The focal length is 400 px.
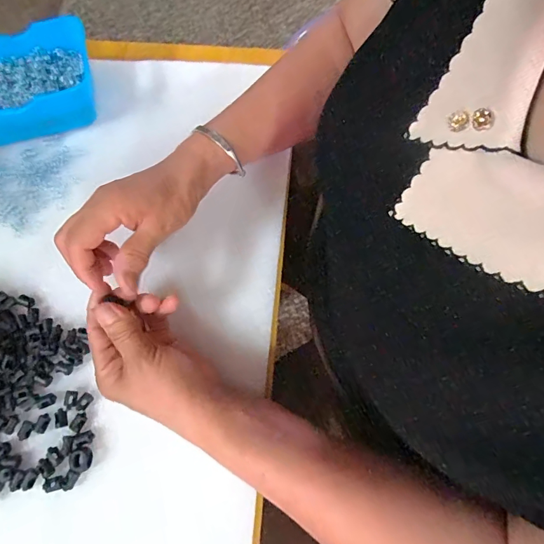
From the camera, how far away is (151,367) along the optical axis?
284 millimetres

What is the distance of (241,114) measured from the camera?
0.344m

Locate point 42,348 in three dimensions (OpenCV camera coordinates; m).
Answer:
(-0.198, 0.066, 0.334)

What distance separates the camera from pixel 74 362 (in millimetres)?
337

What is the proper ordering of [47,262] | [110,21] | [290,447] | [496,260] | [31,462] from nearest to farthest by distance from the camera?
[496,260], [290,447], [31,462], [47,262], [110,21]

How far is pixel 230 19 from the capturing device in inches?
44.28

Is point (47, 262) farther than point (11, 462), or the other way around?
point (47, 262)

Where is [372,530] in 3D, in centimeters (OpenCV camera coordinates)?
(5.8, 15.6, 27.2)

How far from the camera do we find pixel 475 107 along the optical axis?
18.1cm

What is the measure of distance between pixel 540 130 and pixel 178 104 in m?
0.368

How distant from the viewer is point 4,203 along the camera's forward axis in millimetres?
375

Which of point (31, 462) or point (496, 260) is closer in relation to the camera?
point (496, 260)

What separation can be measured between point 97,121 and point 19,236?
15.1cm

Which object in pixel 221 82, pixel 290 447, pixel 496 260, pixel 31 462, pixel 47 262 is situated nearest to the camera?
pixel 496 260

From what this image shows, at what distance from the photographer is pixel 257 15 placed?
113.8cm

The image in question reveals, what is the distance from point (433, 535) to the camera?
0.264 metres

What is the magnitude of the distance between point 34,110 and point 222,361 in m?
0.301

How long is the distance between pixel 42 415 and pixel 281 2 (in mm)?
1273

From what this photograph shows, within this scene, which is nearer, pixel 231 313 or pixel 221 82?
pixel 231 313

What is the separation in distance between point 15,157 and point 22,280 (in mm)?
138

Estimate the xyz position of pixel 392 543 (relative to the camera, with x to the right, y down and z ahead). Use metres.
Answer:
(0.070, 0.161, 0.270)

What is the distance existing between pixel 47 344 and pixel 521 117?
0.358 metres

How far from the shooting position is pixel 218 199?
389mm
